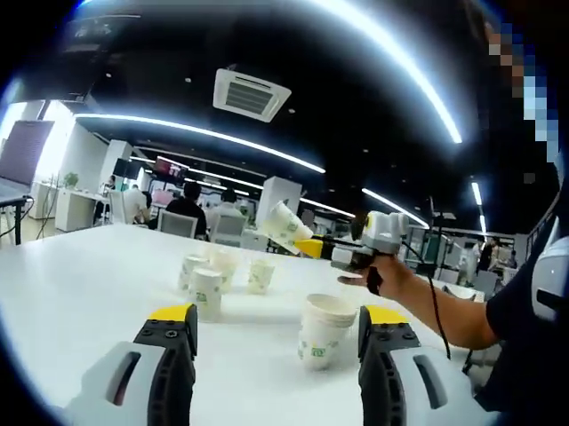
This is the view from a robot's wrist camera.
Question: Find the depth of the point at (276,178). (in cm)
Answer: Roughly 528.5 cm.

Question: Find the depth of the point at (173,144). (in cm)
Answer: Roughly 454.3 cm.

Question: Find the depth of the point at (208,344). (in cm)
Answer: Roughly 20.9 cm.

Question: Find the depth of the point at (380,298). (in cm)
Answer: Roughly 58.4 cm.

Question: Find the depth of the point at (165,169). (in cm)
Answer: Roughly 256.6 cm.

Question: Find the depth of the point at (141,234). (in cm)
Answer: Roughly 74.1 cm.

